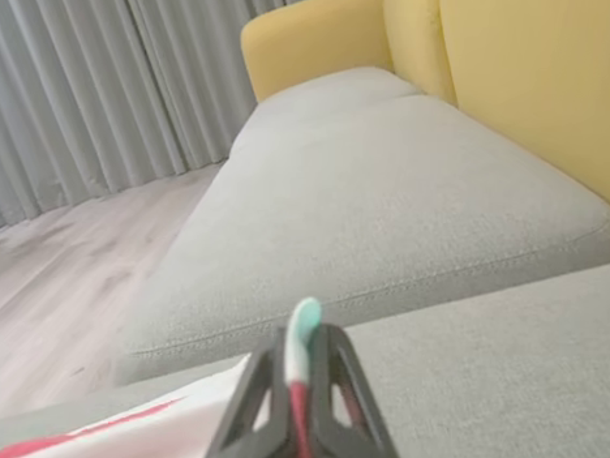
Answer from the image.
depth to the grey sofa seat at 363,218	72.6 centimeters
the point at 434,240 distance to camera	63.7 centimeters
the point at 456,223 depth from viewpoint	65.0 centimeters
